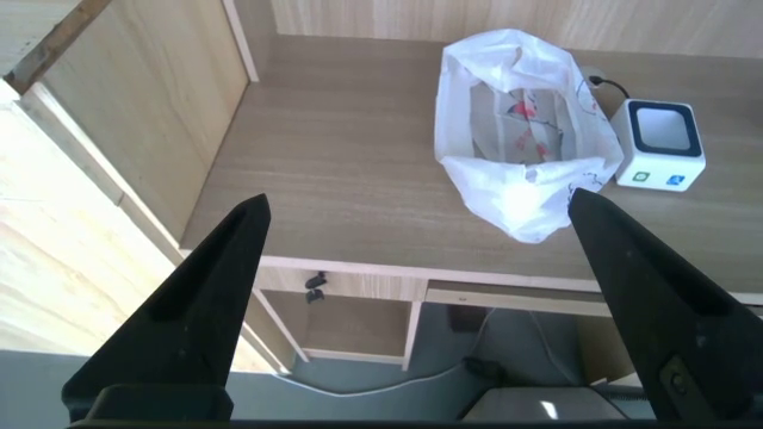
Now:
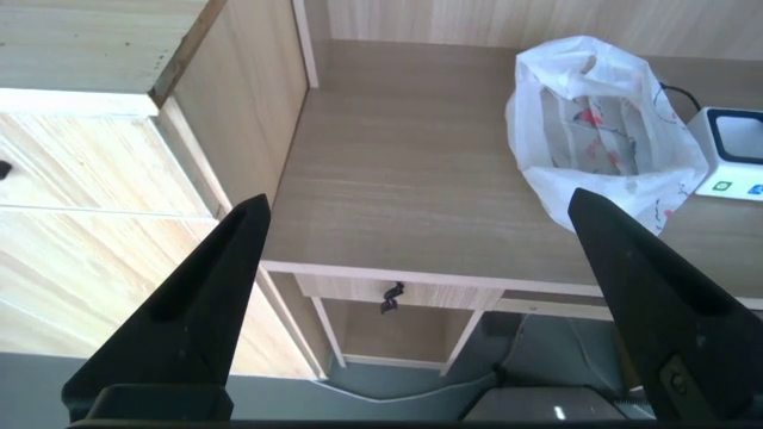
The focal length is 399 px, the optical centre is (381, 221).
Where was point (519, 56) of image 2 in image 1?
[446, 49]
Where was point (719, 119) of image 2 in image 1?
[640, 111]
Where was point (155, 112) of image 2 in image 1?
[17, 97]
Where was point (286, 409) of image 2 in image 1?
[248, 403]
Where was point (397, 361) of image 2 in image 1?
[358, 355]
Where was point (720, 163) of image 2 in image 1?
[636, 154]
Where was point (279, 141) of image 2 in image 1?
[207, 133]
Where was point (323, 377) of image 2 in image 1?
[285, 371]
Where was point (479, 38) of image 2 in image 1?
[422, 33]
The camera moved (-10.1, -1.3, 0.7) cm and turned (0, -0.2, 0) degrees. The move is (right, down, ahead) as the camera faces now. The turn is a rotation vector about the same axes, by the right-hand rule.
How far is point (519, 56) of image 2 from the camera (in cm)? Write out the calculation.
Match in image 1: (446, 49)
Lens distortion: small
With the camera's turn undone = (446, 49) rotated by (0, 0.2, 0) degrees = (447, 49)
Disparity in x = 447 - 519 = -72 px
Pixels from centre = 447 - 381 = 66 px
Depth = (focal length * move right - pixels from centre * move ahead) / disparity = (399 * (-10.1) - 66 * 0.7) / (-72) = (-4029.9 - 46.2) / (-72) = -4076.1 / (-72) = 56.6 cm
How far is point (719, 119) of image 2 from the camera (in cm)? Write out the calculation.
Match in image 1: (640, 111)
Lens distortion: small
With the camera's turn undone = (640, 111) rotated by (0, 0.2, 0) degrees = (642, 111)
Disparity in x = 642 - 719 = -77 px
Pixels from centre = 642 - 381 = 261 px
Depth = (focal length * move right - pixels from centre * move ahead) / disparity = (399 * (-10.1) - 261 * 0.7) / (-77) = (-4029.9 - 182.7) / (-77) = -4212.6 / (-77) = 54.7 cm
